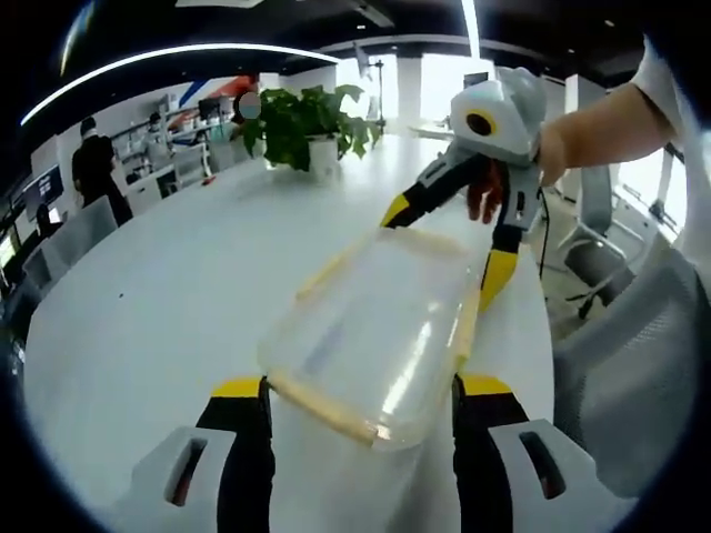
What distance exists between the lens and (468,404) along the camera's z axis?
0.072 metres

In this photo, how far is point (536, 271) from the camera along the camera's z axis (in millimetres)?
284

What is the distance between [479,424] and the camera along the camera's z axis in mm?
59

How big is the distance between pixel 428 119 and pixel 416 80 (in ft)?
3.302

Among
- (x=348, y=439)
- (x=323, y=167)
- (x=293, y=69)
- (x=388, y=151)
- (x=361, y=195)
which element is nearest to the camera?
(x=348, y=439)

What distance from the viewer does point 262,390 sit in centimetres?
8.6

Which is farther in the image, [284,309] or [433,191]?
[284,309]

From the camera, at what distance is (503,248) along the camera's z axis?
0.156 meters

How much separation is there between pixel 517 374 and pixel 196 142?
4.279 meters

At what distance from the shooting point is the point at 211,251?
338 millimetres

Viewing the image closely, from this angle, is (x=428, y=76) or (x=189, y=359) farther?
(x=428, y=76)

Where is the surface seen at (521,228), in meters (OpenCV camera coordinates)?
(0.121, -0.030, 0.148)

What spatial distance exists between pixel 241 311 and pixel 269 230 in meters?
0.188

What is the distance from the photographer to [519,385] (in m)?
0.157

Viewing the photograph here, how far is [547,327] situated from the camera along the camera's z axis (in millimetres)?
204

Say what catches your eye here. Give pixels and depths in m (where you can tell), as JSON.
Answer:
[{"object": "potted plant", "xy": [302, 123], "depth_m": 0.483}, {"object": "clear container", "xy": [379, 328]}]

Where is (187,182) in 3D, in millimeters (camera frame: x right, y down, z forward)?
(-1953, -947, 1981)

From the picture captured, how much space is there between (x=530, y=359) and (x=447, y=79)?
18.504 feet
